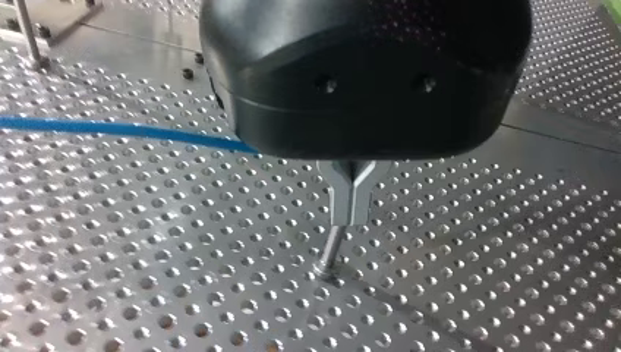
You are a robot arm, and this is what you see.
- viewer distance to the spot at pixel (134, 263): 26.7 centimetres
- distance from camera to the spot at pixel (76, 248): 26.9 centimetres
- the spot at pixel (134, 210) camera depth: 29.6 centimetres
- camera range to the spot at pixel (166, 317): 24.7 centimetres
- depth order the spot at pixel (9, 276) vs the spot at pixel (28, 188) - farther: the spot at pixel (28, 188)
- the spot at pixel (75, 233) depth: 27.3 centimetres
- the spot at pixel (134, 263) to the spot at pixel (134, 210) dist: 4.3 centimetres
